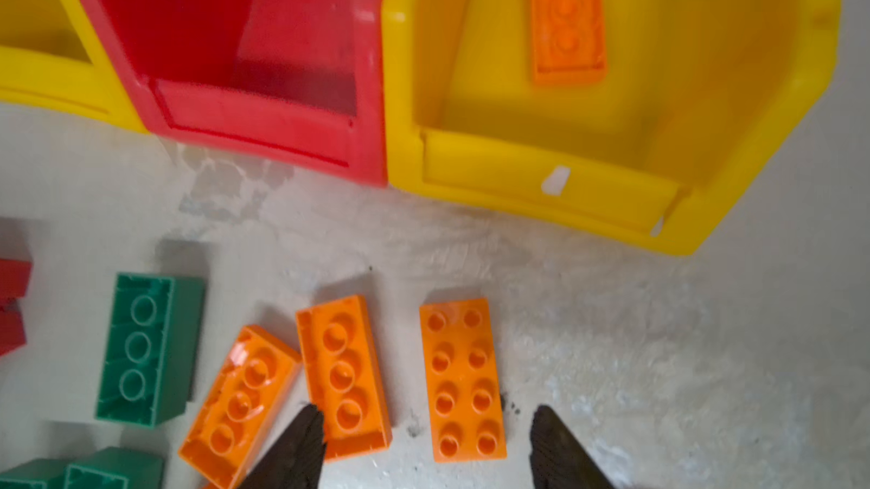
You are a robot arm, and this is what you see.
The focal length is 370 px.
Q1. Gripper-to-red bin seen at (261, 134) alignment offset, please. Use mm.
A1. Along its own axes, the gripper should go toward the red bin by 71 millimeters left and 50 millimeters up.

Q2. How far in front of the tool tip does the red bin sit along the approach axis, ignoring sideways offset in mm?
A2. Projected onto the approach axis, the distance from the fingertips to the red bin comes to 100 millimeters.

